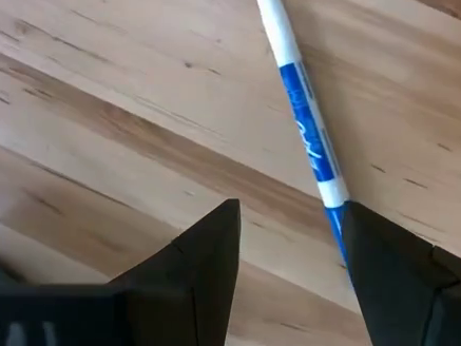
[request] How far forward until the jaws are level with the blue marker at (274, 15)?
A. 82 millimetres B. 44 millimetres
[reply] B.
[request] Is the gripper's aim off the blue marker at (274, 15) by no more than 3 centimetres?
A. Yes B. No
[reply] B.
